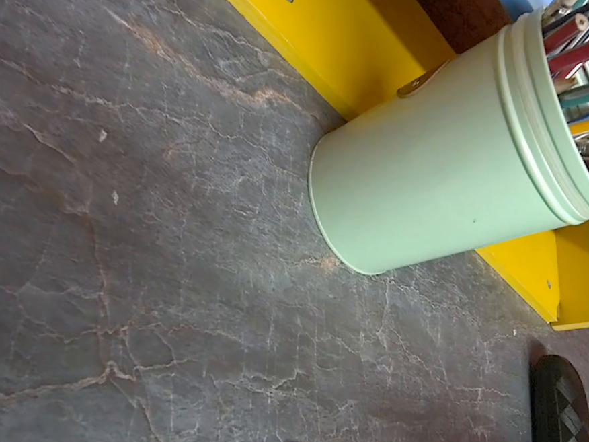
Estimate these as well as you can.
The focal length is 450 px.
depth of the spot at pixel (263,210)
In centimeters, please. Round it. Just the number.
28
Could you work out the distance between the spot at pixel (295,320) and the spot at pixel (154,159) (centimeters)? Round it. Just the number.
12
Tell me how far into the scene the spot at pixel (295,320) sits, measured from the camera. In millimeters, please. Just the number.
272
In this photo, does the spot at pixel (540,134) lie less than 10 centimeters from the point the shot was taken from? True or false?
False.
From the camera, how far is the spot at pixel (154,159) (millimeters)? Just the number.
237
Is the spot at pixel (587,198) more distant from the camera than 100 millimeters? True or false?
True.
